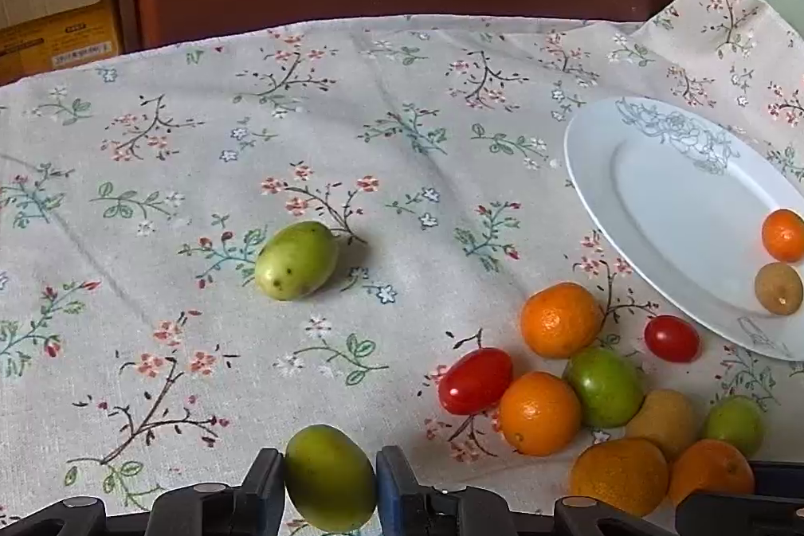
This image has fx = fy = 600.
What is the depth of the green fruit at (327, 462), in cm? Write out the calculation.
True span ~ 2.7 cm
Edge pixels: (323, 424), (336, 533)
Apparent span = sqrt((336 - 323)**2 + (533 - 424)**2) = 110 px
Depth = focal length * true span / apparent span = 600 * 2.7 / 110 = 14.7 cm
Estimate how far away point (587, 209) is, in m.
0.262
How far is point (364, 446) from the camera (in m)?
0.203
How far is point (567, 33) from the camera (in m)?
0.395
